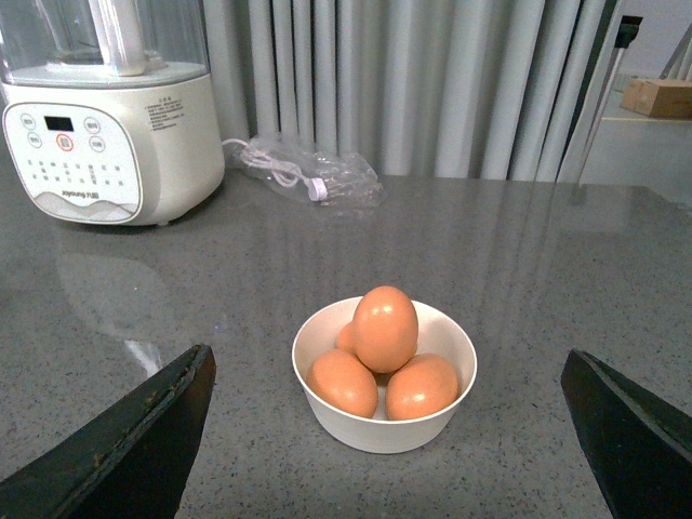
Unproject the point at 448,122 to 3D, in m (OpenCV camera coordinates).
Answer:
(0.163, -0.229, 0.690)

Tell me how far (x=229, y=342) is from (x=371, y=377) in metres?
0.14

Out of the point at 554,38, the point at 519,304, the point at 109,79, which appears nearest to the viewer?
the point at 519,304

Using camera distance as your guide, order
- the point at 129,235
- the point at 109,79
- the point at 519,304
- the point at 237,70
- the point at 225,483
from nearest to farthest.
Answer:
the point at 225,483, the point at 519,304, the point at 109,79, the point at 129,235, the point at 237,70

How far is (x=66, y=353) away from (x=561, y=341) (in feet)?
1.33

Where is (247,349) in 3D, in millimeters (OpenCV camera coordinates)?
(-81, 69, 349)

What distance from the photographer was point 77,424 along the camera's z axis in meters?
0.28

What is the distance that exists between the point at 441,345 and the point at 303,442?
0.381ft

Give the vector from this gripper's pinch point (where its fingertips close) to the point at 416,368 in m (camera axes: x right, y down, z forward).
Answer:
(0.036, 0.042, 0.167)

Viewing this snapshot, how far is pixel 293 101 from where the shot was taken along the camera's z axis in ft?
2.22

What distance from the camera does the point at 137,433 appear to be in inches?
2.75

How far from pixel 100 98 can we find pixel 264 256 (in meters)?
0.23

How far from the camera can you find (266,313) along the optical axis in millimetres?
391

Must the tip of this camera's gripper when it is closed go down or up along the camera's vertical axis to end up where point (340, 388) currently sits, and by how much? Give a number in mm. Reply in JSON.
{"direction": "down", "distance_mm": 52}

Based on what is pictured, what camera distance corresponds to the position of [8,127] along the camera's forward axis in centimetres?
45.4

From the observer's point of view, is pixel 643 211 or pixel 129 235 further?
pixel 643 211

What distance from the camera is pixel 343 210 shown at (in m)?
0.60

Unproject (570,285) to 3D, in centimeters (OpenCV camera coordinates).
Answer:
(22.8, 2.1, 43.7)

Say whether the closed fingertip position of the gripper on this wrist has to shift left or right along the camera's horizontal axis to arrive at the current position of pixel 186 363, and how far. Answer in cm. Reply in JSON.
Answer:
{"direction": "left", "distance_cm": 4.1}

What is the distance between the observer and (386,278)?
1.463ft

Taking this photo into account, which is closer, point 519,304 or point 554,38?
point 519,304

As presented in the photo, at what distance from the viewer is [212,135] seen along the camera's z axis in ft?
1.86

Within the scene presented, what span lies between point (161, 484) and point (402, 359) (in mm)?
202

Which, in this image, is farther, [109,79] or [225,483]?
[109,79]

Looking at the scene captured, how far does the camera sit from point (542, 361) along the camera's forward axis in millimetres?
340

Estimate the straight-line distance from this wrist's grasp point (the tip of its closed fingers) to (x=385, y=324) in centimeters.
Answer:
16.0

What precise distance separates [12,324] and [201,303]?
0.16 metres
